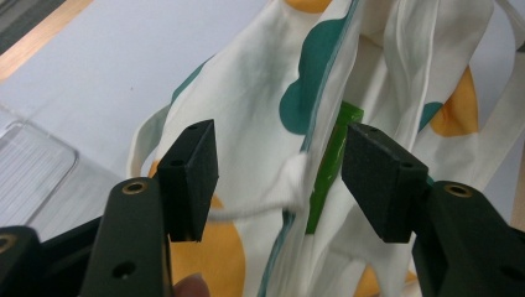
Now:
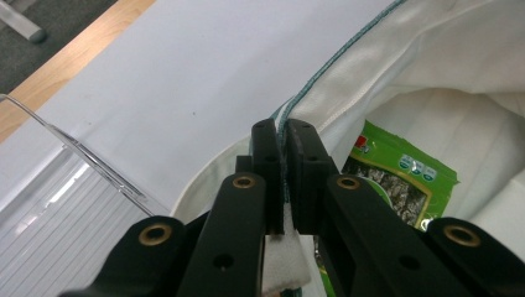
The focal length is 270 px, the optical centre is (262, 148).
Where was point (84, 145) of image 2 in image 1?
[31, 123]
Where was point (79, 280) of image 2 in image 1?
hidden
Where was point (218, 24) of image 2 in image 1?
[152, 14]
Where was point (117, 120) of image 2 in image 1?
[59, 102]
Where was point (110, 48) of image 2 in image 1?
[52, 43]
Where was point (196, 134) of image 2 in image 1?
[133, 105]
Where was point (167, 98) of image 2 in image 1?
[107, 79]
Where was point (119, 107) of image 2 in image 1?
[62, 90]
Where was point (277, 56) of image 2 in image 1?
[205, 35]
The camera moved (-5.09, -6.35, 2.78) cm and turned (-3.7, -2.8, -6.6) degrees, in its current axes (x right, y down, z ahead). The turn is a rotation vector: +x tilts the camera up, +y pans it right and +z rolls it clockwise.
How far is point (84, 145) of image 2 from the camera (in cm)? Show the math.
Same point in image 1: (31, 123)
Lens distortion: small
Without the rotation = (31, 123) rotated by (3.7, 2.8, 6.6) degrees = (56, 82)
Parallax in y = 82 − 145 = -63 px
Pixels from centre = 82 − 148 = -66 px
Depth = (focal length × move down − pixels from centre × move ahead) ÷ parallax = (270 × (-6.35) − (-66) × 2.78) ÷ (-63) = (-1714.5 − (-183.48)) ÷ (-63) = -1531.02 ÷ (-63) = 24.3 cm
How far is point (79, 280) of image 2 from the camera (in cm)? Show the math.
Same point in image 1: hidden, so can't triangulate
Depth by eye ≈ 21.0 cm
